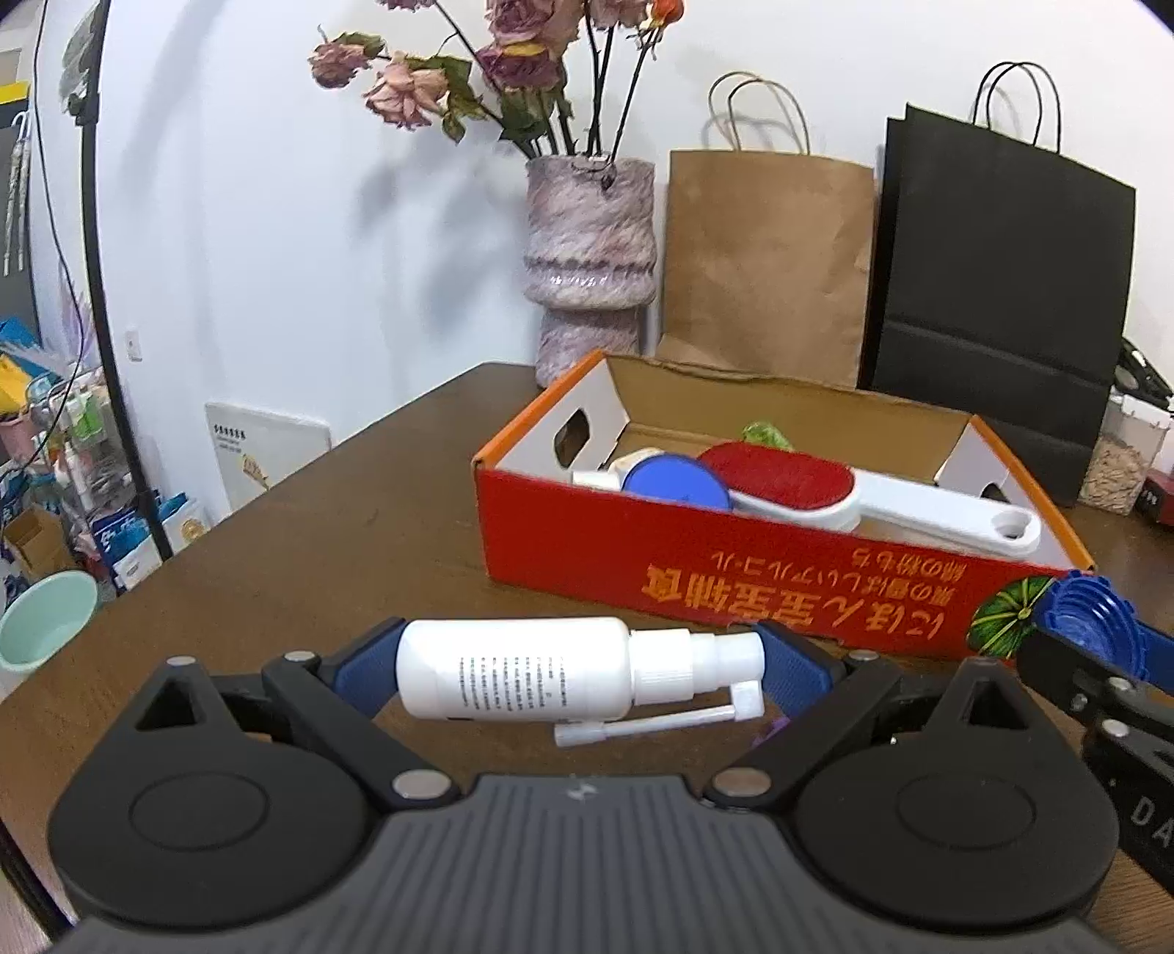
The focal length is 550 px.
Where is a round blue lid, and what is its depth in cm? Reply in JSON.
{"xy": [674, 478], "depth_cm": 31.5}
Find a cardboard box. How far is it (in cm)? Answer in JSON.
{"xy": [866, 588], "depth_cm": 22.5}
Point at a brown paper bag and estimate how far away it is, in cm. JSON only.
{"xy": [768, 236], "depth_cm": 44.8}
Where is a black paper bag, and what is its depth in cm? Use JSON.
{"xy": [1004, 243], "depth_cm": 32.6}
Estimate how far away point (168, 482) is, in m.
1.237
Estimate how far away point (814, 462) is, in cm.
30.7
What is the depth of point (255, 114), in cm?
62.9
